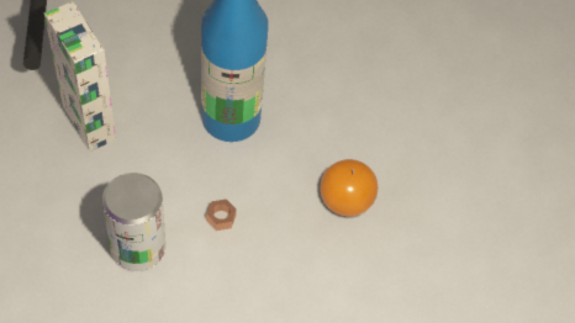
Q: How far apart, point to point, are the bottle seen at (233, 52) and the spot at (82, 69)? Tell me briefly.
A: They're about 0.6 ft apart.
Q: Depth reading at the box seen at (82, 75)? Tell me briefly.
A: Maybe 3.8 ft.
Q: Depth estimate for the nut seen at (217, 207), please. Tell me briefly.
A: The camera is 4.1 ft from the nut seen at (217, 207).
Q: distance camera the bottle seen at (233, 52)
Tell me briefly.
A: It's roughly 3.8 ft from the lens.
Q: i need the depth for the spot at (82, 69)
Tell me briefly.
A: Depth: 3.8 ft.
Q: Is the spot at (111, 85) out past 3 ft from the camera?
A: yes
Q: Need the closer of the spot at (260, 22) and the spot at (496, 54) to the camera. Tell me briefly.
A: The spot at (260, 22) is closer to the camera.
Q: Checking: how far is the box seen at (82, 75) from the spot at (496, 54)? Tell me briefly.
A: Somewhere around 1.9 ft.
